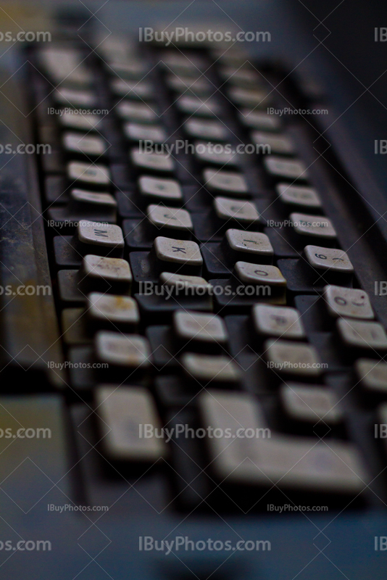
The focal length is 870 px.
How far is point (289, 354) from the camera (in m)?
0.179
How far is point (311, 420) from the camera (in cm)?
16.6
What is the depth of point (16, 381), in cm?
17.3
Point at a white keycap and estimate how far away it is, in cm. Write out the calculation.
Position in the image: (274, 451)
Opposite edges: (203, 422), (364, 487)
Apparent span = sqrt((364 - 203)^2 + (487 - 422)^2) = 174 px
Real span ≈ 3.2 cm
Distance from the camera = focal length * real span / apparent span = 870 * 3.2 / 174 = 16.0 cm
